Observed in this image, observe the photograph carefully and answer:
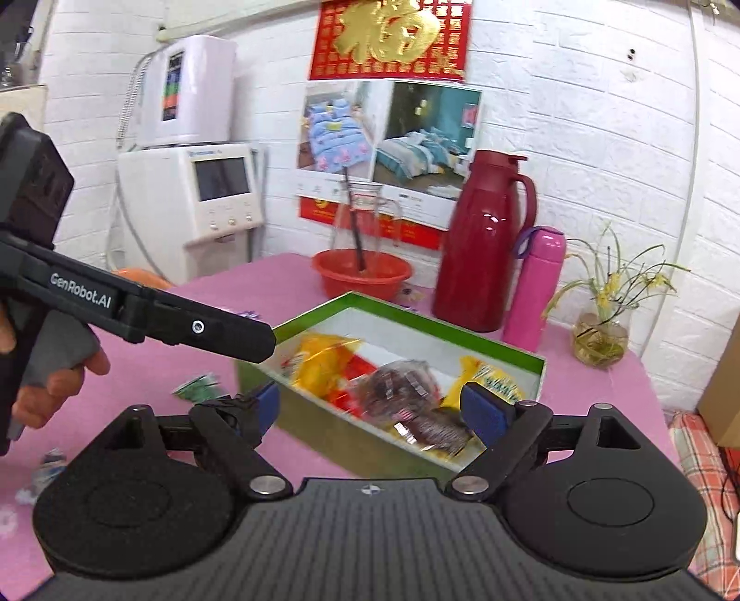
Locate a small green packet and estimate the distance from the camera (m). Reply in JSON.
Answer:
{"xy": [199, 389], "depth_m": 0.300}

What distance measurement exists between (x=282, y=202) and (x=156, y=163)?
0.346 metres

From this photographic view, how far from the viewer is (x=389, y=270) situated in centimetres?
66.9

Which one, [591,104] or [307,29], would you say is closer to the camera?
[591,104]

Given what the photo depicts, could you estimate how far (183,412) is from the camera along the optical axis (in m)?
0.312

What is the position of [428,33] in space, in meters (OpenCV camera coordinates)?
(0.111, -0.523, 0.523)

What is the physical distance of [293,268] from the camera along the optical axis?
2.449 ft

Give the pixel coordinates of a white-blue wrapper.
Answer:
[46, 467]

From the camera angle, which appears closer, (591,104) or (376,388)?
(376,388)

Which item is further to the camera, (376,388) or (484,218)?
(484,218)

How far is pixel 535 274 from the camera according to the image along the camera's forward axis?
0.456 meters

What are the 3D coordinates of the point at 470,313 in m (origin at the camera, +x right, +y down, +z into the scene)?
(0.163, 0.023, 0.562)

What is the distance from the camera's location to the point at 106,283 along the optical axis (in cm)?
9.6

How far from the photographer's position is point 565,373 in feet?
1.500

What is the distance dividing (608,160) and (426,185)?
0.354 m

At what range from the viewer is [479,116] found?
0.535 meters

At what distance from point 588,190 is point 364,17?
58.4 centimetres

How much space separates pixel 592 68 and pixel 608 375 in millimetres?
540

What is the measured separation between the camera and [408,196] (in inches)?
25.57
